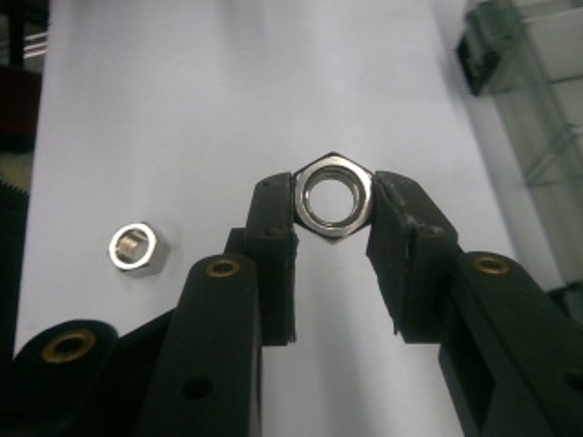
Q1. Looking at this photo, is point (496, 232) or point (292, 166) farther from where the picture was taken?
A1. point (292, 166)

Q2. Which has more distance from the camera: point (51, 179) or the hex nut at (334, 193)?
A2. point (51, 179)

Q3. I'm wondering how far the hex nut at (334, 193) is from point (184, 33). Measure in cm. No need to be exact.
A3. 13 cm

Q4. Am I right that point (184, 33) is closer to the camera than point (263, 159), or not? (yes/no)
A4. no

Q5. What depth would a depth sensor at the camera report for point (574, 53) in cm? No need to be exact.
A5. 16 cm

Q6. Point (292, 166) and point (248, 130): distance in cm? No need to be exact.
A6. 3 cm

